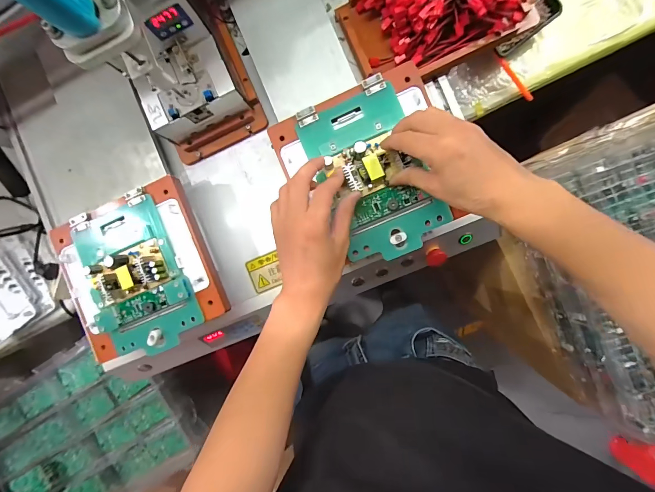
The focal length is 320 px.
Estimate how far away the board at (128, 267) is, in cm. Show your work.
Endpoints: (91, 287), (164, 259)
Real size ≈ 10.2 cm
Apparent size = √((164 - 91)² + (287 - 259)²) = 78 px
Depth = focal length · real size / apparent size = 320 · 10.2 / 78 = 41.8 cm
